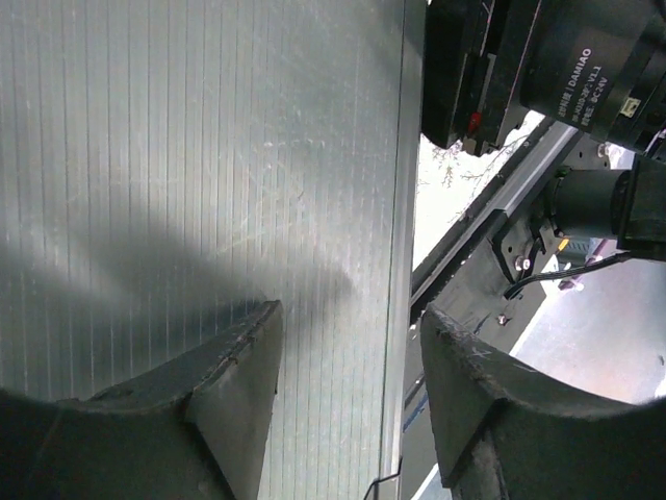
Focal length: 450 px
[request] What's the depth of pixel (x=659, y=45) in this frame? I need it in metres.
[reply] Estimated at 0.147 meters.
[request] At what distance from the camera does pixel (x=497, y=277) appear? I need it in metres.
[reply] The depth is 0.393 meters.
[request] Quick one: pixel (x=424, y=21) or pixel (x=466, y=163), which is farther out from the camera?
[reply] Pixel (x=466, y=163), it's more distant.
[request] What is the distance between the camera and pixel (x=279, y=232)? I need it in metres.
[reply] Roughly 0.172 meters from the viewpoint.
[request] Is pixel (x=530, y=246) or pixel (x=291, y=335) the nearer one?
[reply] Pixel (x=291, y=335) is closer to the camera.
